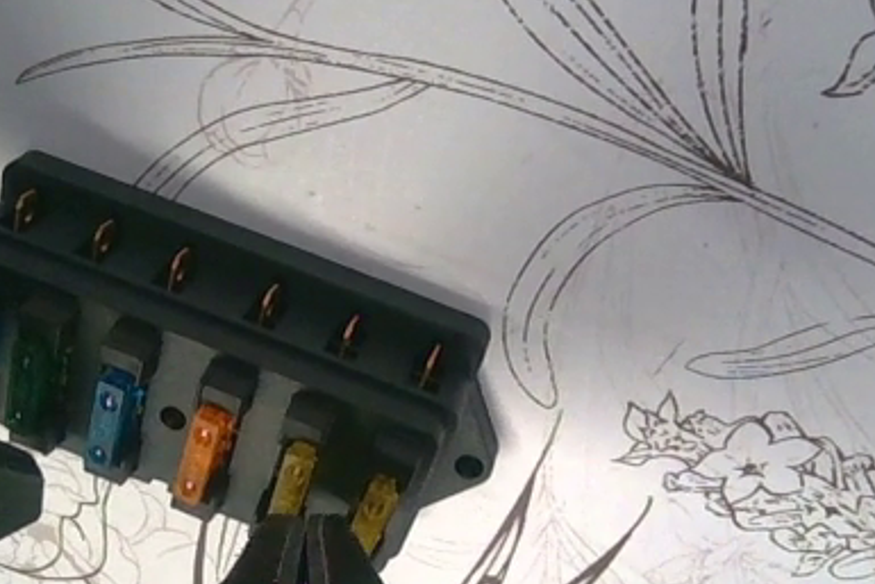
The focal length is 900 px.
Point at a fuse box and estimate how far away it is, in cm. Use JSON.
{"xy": [144, 337], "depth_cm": 15.0}
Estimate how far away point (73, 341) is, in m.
0.16
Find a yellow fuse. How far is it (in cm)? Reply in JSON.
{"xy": [382, 496], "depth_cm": 14.9}
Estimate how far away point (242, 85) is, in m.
0.15
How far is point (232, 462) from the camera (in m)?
0.16
